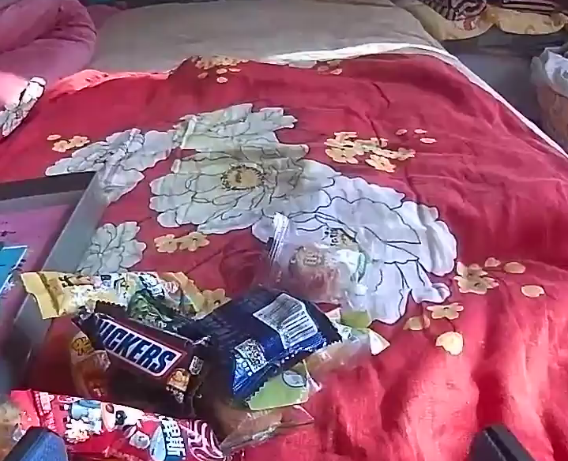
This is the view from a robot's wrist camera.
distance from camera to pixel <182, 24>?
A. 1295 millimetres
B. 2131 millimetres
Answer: A
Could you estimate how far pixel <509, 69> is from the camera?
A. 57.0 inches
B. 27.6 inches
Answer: A
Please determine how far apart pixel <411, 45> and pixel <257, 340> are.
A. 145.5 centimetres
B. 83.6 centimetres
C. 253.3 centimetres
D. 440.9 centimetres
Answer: B
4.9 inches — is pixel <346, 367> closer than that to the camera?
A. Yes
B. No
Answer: B
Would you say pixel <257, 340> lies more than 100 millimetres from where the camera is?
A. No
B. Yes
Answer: B
